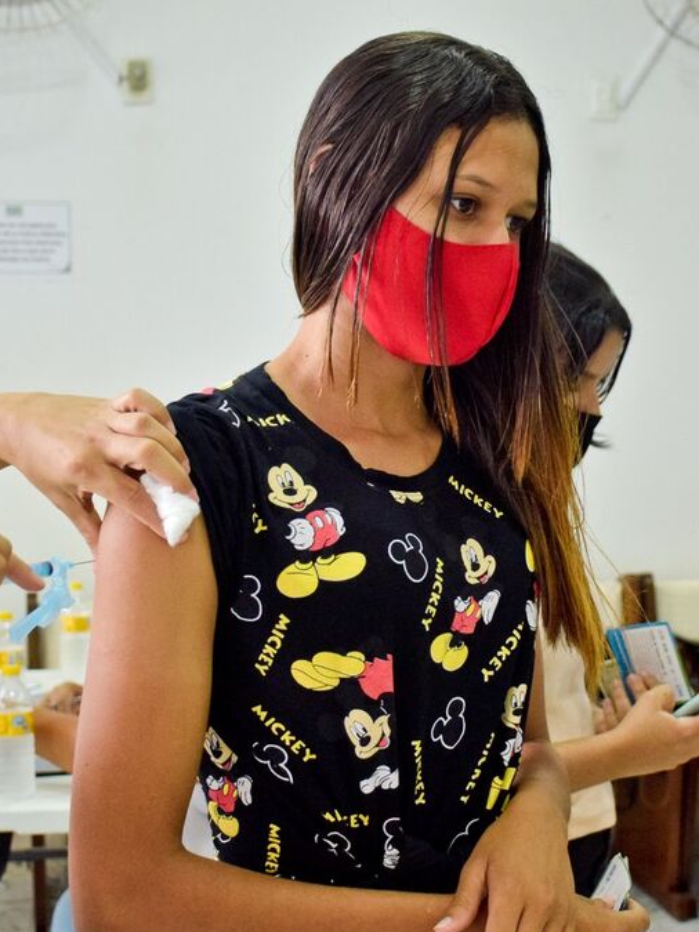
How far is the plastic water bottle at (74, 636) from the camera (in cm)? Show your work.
Edges: (77, 579), (70, 680)
True size ≈ 28.9 cm
Size in pixels = √((77 - 70)² + (680 - 579)²) = 101 px
Focal length ≈ 1220 px
Distance = focal length × true size / size in pixels = 1220 × 28.9 / 101 = 349.1 cm
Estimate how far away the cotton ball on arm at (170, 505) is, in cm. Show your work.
Edges: (146, 473), (176, 545)
True size ≈ 5.4 cm
Size in pixels = √((176 - 146)² + (545 - 473)²) = 78 px
Distance = focal length × true size / size in pixels = 1220 × 5.4 / 78 = 84.5 cm
